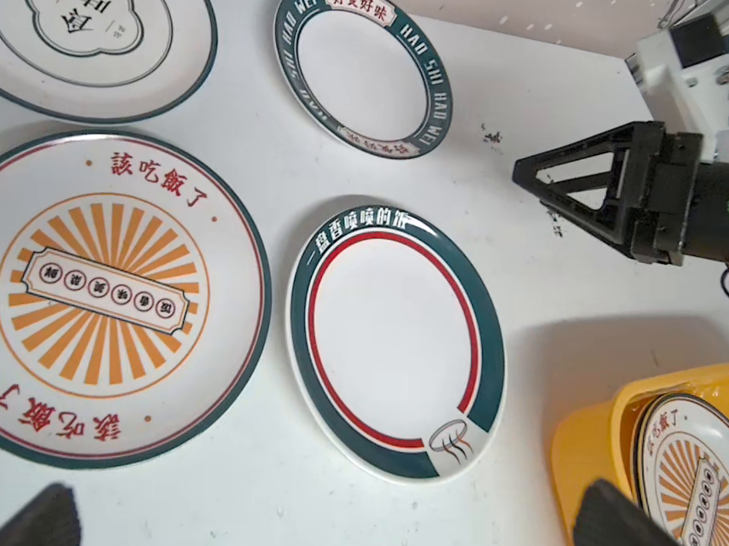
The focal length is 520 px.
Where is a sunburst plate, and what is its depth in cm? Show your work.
Location: (93, 298)
Opposite edges: (92, 133), (92, 466)
Size in pixels = 466 - 133 = 333 px
True size ~ 17.5 cm
Distance = focal length * true size / size in pixels = 520 * 17.5 / 333 = 27.3 cm
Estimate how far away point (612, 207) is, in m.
0.31
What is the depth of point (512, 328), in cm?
43.5
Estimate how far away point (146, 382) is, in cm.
28.6
